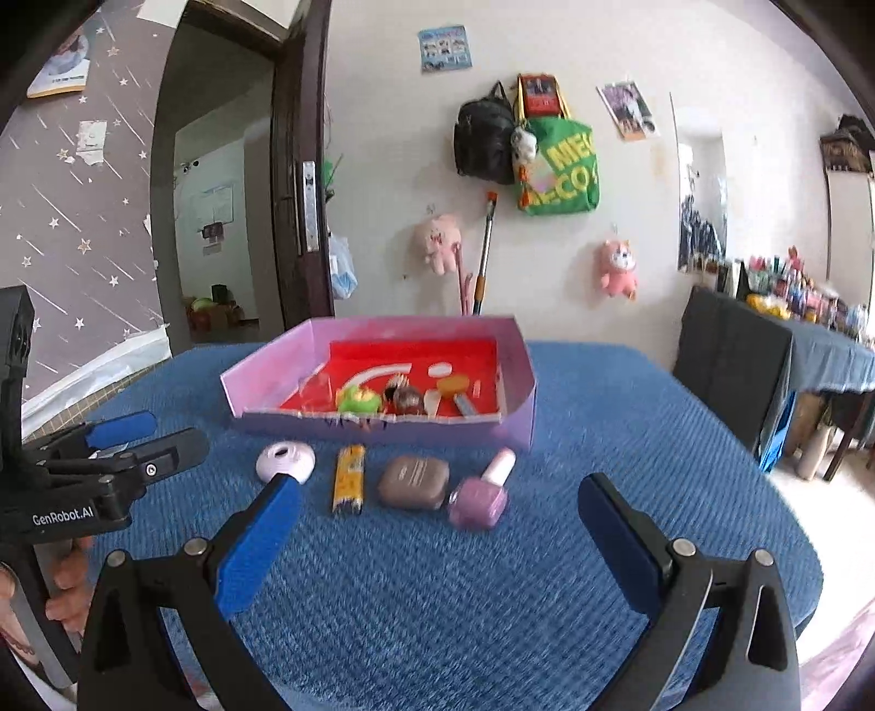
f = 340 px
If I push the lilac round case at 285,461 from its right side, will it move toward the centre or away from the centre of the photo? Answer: Away from the centre
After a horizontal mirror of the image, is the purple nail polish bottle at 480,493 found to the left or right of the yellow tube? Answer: Left
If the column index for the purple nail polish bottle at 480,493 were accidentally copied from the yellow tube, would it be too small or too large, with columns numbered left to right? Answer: Too small
